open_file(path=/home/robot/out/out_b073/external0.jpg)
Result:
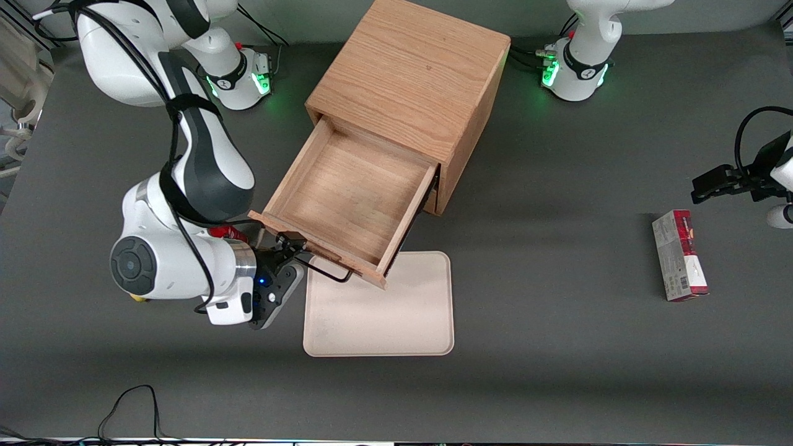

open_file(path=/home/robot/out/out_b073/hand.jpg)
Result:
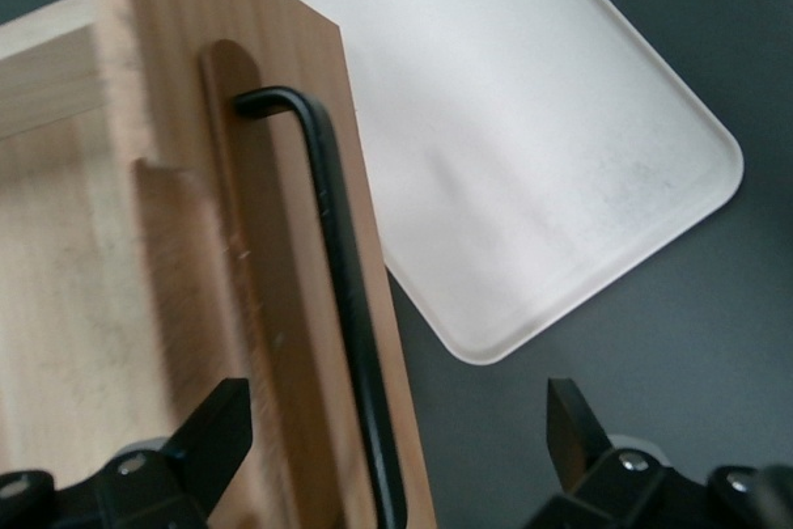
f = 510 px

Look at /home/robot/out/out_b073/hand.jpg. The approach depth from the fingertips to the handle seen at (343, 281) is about 0.006m.
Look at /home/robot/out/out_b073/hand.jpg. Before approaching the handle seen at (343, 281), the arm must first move 0.016m to the left and 0.032m up.
